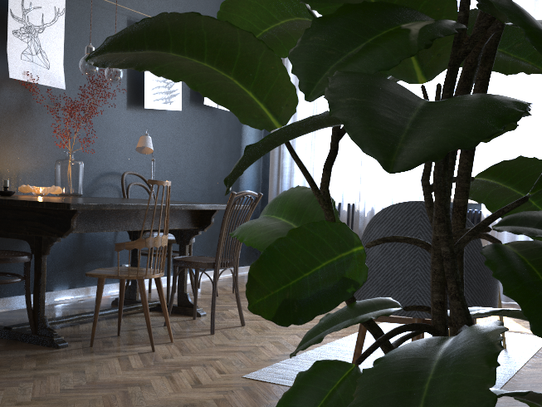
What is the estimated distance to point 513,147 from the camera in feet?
19.5

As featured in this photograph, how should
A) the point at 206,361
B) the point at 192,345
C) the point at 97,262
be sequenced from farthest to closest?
the point at 97,262
the point at 192,345
the point at 206,361

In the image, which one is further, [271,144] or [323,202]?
[323,202]

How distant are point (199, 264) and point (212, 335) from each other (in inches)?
16.0

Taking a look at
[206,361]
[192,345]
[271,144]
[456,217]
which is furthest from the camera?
[192,345]

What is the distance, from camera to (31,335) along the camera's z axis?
12.1ft

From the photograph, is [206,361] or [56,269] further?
[56,269]

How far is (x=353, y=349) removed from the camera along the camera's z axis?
388 centimetres

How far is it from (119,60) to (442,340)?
1.41 feet

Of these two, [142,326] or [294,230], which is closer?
[294,230]

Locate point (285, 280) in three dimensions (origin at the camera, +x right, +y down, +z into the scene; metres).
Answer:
(0.02, 0.08, 0.74)

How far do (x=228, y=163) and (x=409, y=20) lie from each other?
6.19m

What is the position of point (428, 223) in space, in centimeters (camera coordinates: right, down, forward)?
(60, 8, 279)

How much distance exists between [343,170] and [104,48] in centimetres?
613

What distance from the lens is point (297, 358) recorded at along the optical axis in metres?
3.61

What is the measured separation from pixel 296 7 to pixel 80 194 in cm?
391

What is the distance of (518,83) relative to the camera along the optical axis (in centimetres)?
594

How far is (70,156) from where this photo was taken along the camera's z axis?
4.71 metres

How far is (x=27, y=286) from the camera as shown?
12.1 feet

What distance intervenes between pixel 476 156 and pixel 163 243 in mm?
3706

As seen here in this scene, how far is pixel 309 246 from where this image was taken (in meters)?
0.75

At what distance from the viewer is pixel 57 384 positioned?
2978 mm

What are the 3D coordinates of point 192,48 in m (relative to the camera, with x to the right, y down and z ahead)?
(-0.08, -0.16, 0.75)
